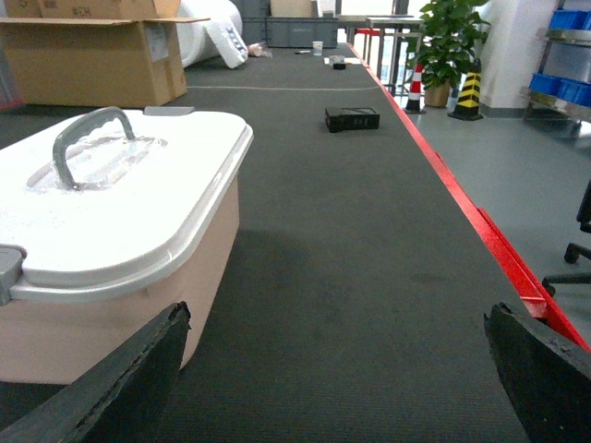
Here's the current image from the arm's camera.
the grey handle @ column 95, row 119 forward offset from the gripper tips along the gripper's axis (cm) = 26.7
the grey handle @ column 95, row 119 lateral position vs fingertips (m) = left 0.205
